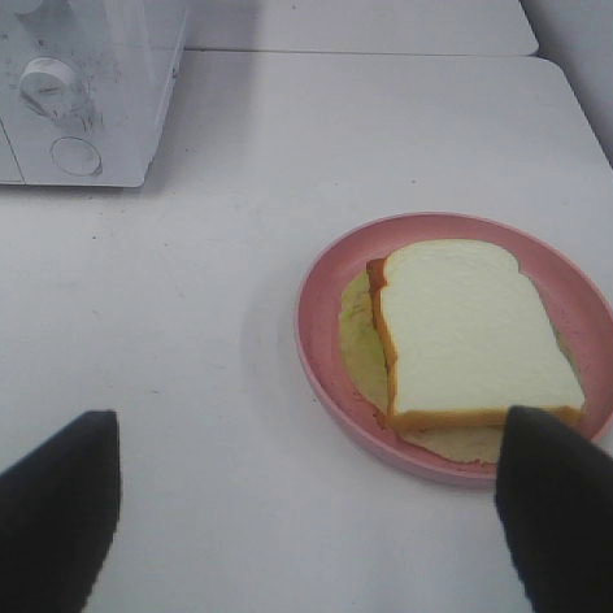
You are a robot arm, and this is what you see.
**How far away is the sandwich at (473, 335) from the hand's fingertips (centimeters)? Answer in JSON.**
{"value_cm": 28.5}

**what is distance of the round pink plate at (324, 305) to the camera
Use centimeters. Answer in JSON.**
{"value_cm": 45.1}

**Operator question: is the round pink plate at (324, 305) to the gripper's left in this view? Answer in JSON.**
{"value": false}

